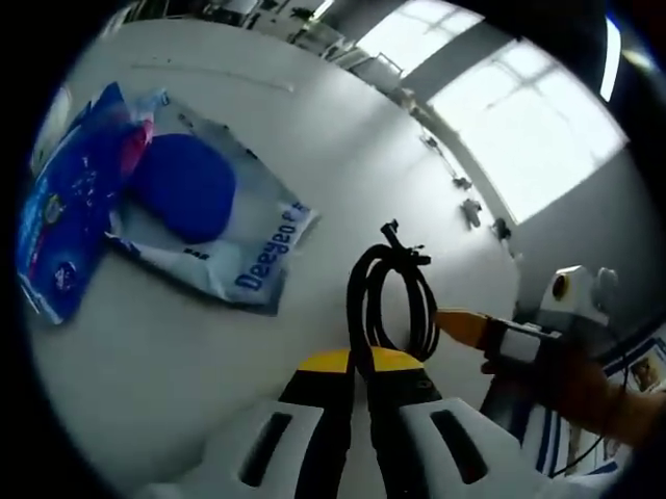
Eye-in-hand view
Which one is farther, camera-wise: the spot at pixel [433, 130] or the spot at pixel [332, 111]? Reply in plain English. That would be the spot at pixel [433, 130].
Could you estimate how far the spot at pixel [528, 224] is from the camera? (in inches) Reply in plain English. I'd estimate 60.0 inches.
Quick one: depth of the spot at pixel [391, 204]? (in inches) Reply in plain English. The spot at pixel [391, 204] sits about 11.9 inches away.
